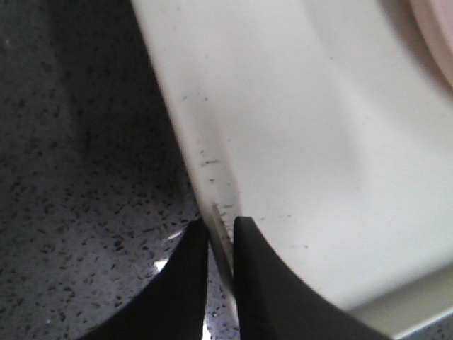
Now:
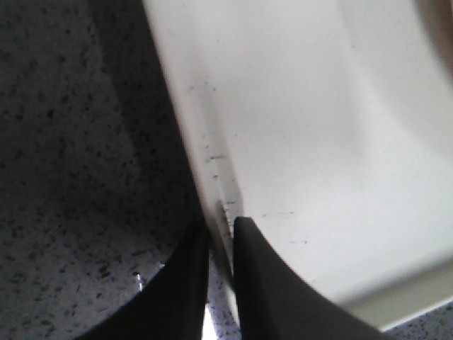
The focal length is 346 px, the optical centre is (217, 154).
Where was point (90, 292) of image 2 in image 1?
[106, 263]
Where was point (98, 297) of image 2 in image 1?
[112, 268]
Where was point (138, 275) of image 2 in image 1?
[146, 250]
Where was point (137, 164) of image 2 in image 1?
[148, 155]
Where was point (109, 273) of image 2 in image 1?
[122, 246]
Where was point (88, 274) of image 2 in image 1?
[105, 247]
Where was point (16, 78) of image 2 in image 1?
[54, 84]
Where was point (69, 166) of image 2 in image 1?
[93, 154]
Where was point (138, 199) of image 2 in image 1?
[148, 184]
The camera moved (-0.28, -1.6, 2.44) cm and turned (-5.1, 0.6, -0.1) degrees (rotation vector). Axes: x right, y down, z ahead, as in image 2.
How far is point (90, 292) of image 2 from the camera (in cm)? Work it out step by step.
Match in image 1: (106, 263)
Lens distortion: small
Without the rotation = (106, 263) rotated by (5.1, -0.6, 0.1) degrees = (104, 230)
Shift in y = 230 − 292 = -62 px
Pixels from centre = 230 − 154 = 76 px
Depth = (focal length × move down − pixels from centre × move ahead) / shift = (346 × (-1.6) − 76 × 2.44) / (-62) = (-553.6 − 185.44) / (-62) = -739.04 / (-62) = 11.9 cm
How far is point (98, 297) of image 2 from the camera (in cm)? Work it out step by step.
Match in image 1: (112, 268)
Lens distortion: small
Without the rotation = (112, 268) rotated by (5.1, -0.6, 0.1) degrees = (111, 235)
Shift in y = 235 − 297 = -62 px
Pixels from centre = 235 − 154 = 81 px
Depth = (focal length × move down − pixels from centre × move ahead) / shift = (346 × (-1.6) − 81 × 2.44) / (-62) = (-553.6 − 197.64) / (-62) = -751.24 / (-62) = 12.1 cm
